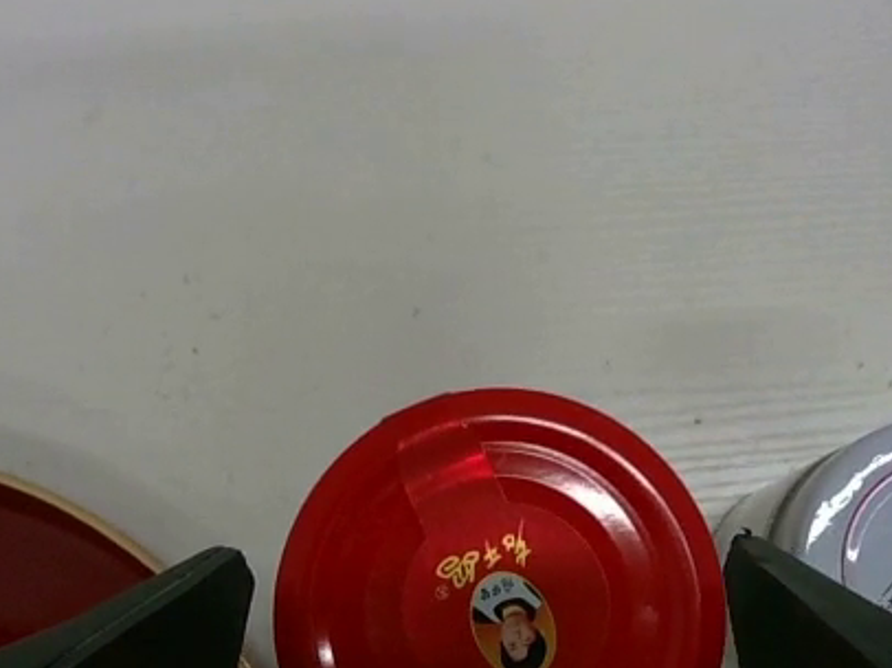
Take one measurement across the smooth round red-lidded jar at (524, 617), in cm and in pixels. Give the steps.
Actual size ≈ 6.4 cm
Opposite edges: (275, 617), (723, 617)
Size in pixels = 723 - 275 = 448 px
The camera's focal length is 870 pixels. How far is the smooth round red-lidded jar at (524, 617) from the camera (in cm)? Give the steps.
Depth = focal length × actual size / size in pixels = 870 × 6.4 / 448 = 12.4 cm
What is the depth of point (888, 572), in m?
0.16
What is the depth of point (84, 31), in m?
0.29
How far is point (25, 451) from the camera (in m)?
0.27
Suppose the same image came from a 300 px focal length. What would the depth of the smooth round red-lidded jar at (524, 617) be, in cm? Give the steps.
Depth = focal length × actual size / size in pixels = 300 × 6.4 / 448 = 4.3 cm
